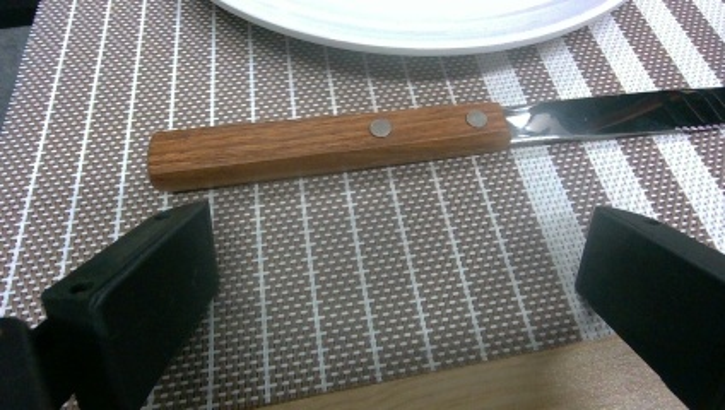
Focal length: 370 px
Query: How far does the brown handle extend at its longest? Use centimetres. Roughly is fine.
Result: Estimated 10 cm.
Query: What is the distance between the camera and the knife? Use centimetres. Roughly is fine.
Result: Estimated at 10 cm.
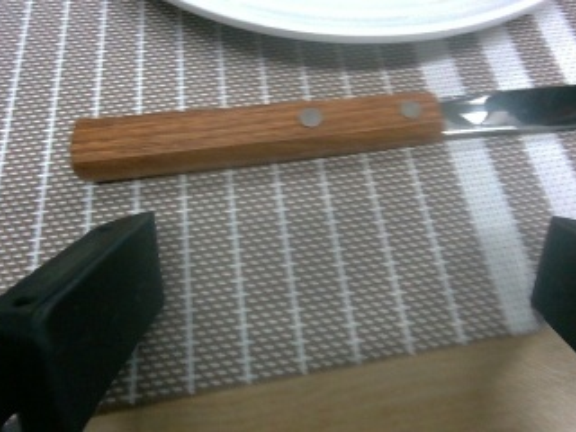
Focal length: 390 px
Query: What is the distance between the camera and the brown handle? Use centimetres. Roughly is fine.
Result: Estimated at 10 cm.
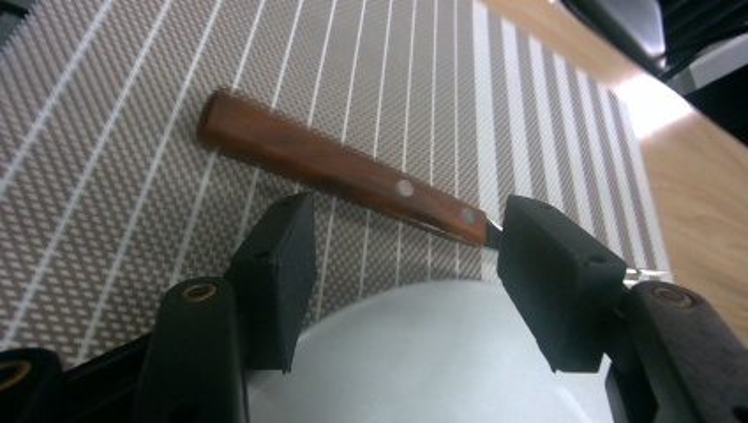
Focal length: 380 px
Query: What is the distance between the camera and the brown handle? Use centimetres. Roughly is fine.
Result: Estimated at 11 cm.
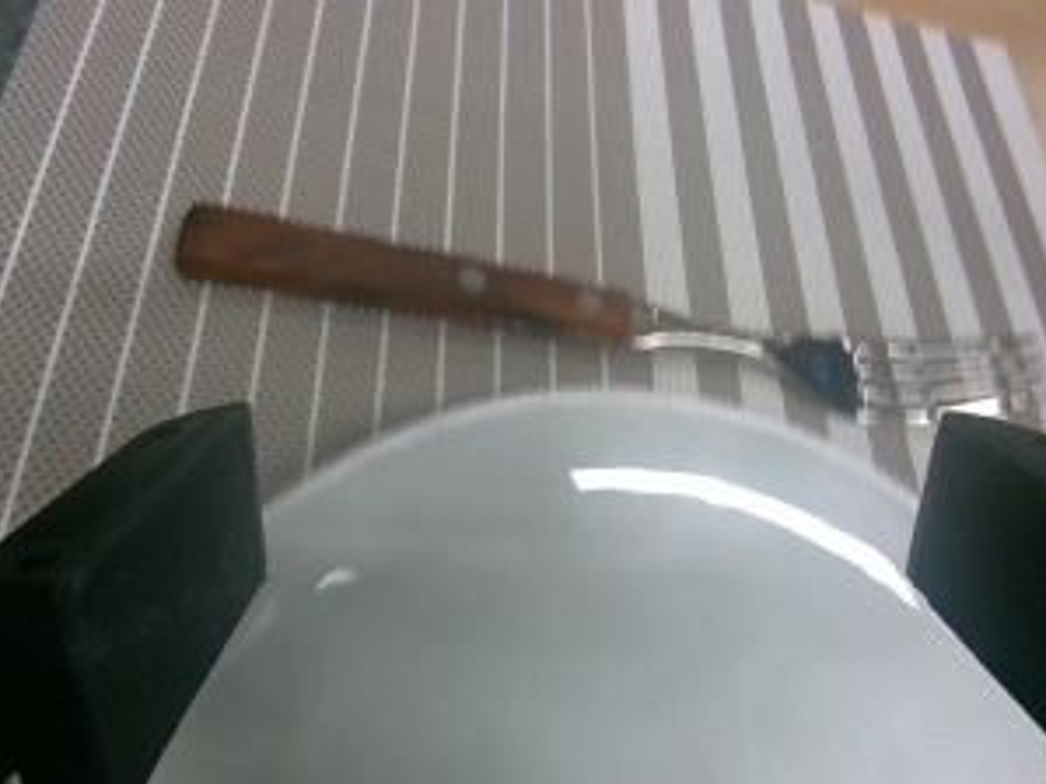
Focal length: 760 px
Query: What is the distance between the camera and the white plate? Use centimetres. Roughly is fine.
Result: Estimated at 15 cm.
